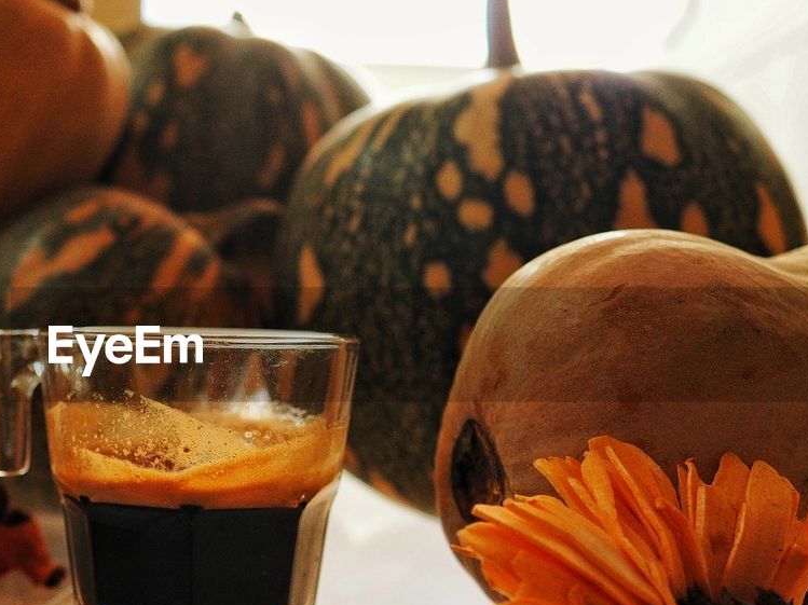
What's the camera depth reading for the coffee crema foam?
=> ~33.1 centimeters.
Say the depth of the espresso glass cup @ (183, 481).
=> ~32.9 centimeters.
How far off is the point at (49, 266) from whoever took this picture?
=> ~52.0 centimeters.
farther from camera: the point at (503, 25) or the point at (614, 321)?
=> The point at (503, 25).
Say the depth of the point at (345, 228).
=> ~48.9 centimeters.
Estimate the real-world distance between the coffee crema foam @ (192, 455) and the point at (345, 228).
=> ~17.5 centimeters.
